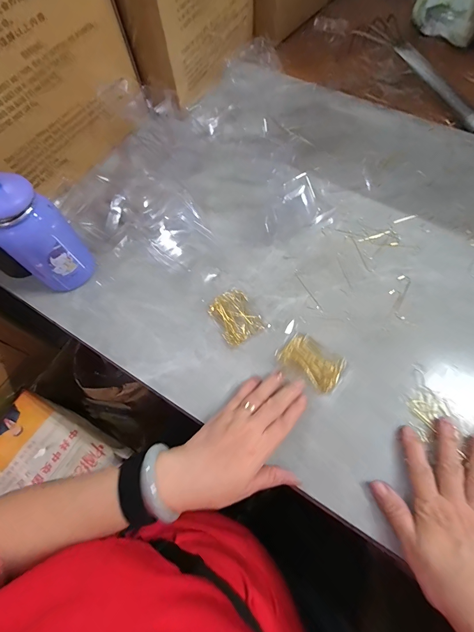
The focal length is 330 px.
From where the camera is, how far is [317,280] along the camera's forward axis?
0.437m

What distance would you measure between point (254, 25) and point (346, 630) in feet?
3.503

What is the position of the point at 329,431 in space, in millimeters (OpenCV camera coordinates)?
(102, 128, 360)

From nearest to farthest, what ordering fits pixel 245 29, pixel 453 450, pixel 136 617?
pixel 136 617 → pixel 453 450 → pixel 245 29

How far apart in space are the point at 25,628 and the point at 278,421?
0.237 metres

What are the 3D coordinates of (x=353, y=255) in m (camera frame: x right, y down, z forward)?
(0.162, -0.084, 0.454)

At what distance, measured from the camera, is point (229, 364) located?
0.399m

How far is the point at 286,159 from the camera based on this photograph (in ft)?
1.733

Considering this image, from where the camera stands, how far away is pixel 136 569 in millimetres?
258

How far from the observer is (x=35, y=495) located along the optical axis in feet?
0.985

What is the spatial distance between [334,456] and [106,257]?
1.291 feet

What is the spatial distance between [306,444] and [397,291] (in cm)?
22.8

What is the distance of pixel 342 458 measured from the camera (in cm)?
34.8

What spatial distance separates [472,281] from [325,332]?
8.35 inches

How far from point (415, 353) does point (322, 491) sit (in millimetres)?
194

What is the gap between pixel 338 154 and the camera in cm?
52.8

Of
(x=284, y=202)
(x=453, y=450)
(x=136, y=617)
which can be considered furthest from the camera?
(x=284, y=202)

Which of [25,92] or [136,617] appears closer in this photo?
[136,617]

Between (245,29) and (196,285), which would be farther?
(245,29)

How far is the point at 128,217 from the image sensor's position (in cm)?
47.0

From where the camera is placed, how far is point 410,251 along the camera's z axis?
450 mm

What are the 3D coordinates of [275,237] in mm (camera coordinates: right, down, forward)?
(56, -114, 476)

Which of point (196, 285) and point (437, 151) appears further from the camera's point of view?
point (437, 151)
